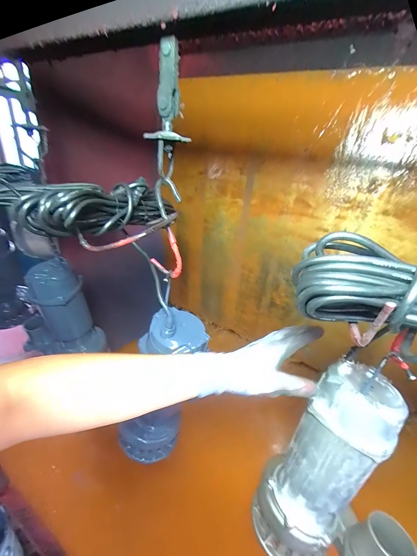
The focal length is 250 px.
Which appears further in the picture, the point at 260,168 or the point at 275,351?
the point at 260,168

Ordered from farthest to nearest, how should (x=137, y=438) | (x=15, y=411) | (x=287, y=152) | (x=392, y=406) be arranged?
(x=287, y=152)
(x=137, y=438)
(x=392, y=406)
(x=15, y=411)

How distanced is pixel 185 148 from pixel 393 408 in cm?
121.1

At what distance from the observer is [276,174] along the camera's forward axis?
1051mm

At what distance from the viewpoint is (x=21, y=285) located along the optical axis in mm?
1068

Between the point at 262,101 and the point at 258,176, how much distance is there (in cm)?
30.9

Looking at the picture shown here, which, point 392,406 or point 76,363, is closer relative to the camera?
point 76,363

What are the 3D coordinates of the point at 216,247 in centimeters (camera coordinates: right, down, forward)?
(4.3, -15.9, 132.8)

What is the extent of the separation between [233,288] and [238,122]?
2.606ft

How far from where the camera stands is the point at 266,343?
0.386 meters

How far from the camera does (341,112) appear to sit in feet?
2.913

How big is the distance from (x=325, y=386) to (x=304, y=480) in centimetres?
17.0

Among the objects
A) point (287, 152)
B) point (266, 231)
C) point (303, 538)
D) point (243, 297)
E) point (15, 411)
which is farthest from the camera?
point (243, 297)

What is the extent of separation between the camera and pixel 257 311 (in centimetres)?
138.4

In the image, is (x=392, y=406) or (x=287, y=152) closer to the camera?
(x=392, y=406)

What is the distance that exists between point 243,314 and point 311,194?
0.735 m

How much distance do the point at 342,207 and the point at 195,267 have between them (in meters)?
0.779

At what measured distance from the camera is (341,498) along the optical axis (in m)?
0.415

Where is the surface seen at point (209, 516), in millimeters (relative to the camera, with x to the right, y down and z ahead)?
(3, 964, 1026)

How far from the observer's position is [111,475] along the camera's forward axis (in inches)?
41.70

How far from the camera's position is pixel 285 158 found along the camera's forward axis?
101.9 centimetres

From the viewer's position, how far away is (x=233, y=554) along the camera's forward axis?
93.0 cm

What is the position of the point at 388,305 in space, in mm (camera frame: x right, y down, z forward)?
(142, 22, 200)
